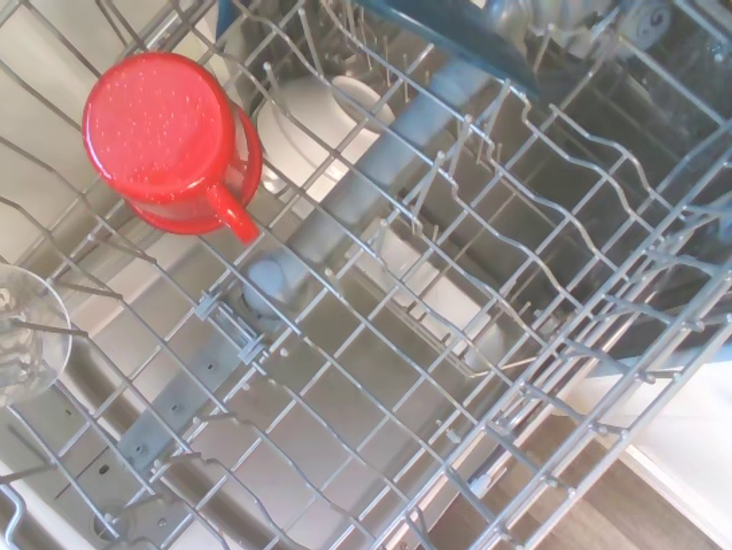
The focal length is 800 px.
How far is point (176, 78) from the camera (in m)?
0.422
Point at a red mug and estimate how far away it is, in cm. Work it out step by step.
Pixel: (169, 141)
Edge pixels: (106, 73), (256, 230)
Size in pixels = √((256 - 106)² + (230 - 73)²) = 217 px
True size ≈ 11.2 cm
Distance = focal length · true size / size in pixels = 800 · 11.2 / 217 = 41.3 cm
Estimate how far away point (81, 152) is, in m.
0.736
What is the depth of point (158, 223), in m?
0.480
